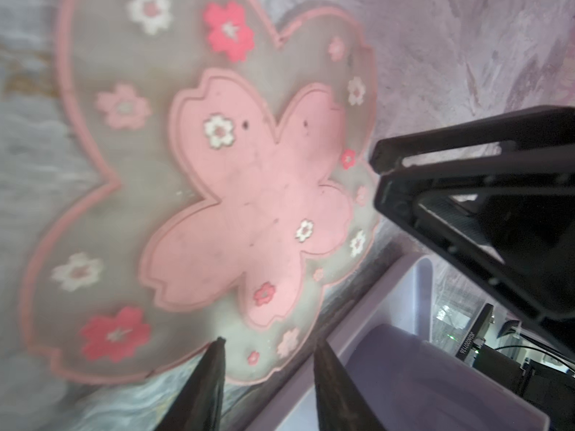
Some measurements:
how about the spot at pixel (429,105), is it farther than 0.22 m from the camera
no
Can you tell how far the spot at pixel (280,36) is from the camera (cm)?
8.4
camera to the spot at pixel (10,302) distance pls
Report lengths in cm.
5.6
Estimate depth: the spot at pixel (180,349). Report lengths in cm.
9.1
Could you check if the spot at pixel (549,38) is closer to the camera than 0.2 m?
no
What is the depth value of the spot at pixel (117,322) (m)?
0.073
